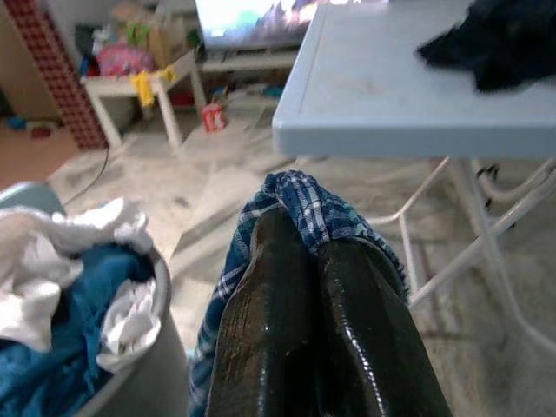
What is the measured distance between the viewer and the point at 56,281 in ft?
1.216

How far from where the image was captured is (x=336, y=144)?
0.416 m

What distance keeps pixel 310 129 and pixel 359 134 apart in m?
0.056

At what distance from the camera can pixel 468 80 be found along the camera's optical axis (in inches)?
18.12

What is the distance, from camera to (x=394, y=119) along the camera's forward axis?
1.301 ft

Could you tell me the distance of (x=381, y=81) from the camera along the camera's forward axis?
48.7cm

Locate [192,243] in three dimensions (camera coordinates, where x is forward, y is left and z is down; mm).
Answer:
(1397, 338, 146)

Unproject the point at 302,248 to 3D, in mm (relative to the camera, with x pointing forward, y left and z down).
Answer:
(72, -5, 9)

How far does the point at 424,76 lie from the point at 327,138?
0.619 ft

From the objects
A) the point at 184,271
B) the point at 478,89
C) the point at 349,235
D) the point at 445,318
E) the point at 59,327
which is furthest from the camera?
the point at 184,271

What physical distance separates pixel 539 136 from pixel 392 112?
15.0 cm

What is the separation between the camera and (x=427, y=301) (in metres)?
1.062

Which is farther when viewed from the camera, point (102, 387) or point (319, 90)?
point (319, 90)

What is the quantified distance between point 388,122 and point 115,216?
362 millimetres

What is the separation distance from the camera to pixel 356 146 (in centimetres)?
41.1

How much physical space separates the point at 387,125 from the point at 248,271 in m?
0.359

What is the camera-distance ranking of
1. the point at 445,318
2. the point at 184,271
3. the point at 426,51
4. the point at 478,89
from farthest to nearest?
the point at 184,271, the point at 445,318, the point at 426,51, the point at 478,89

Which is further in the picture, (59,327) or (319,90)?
(319,90)

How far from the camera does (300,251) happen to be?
0.071 meters

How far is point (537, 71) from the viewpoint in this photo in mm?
427

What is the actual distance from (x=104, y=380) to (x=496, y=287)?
1.107 metres

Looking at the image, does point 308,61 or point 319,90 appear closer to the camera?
point 319,90

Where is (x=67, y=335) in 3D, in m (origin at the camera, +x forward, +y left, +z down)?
(0.343, 0.204, 0.125)
